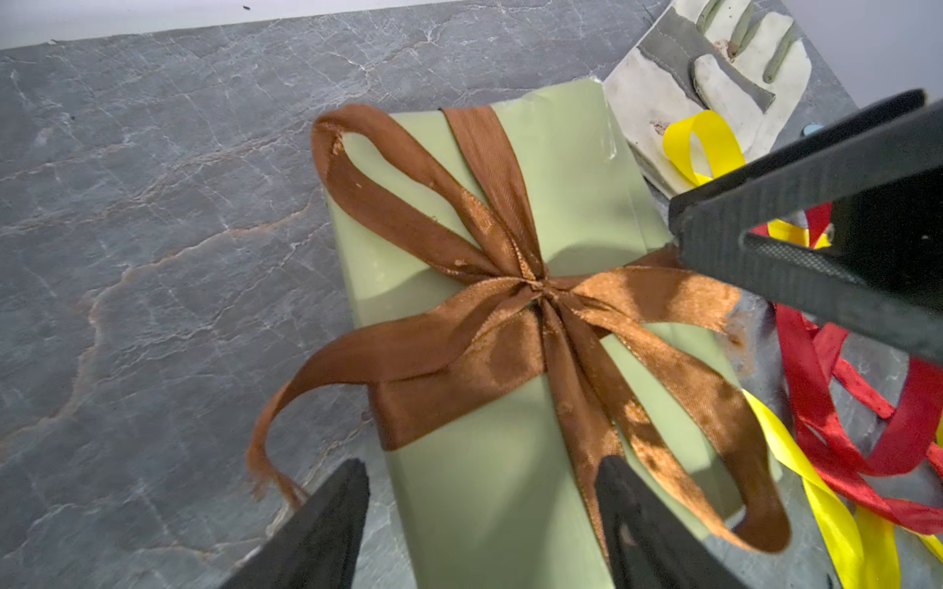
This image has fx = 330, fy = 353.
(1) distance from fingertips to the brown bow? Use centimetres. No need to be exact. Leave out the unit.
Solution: 5
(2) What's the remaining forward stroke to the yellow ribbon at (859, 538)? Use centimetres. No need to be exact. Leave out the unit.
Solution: 5
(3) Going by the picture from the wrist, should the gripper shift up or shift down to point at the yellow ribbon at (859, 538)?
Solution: down
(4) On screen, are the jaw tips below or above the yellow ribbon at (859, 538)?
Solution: above
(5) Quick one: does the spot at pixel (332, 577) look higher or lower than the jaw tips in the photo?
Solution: lower
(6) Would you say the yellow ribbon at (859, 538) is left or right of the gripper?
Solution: right
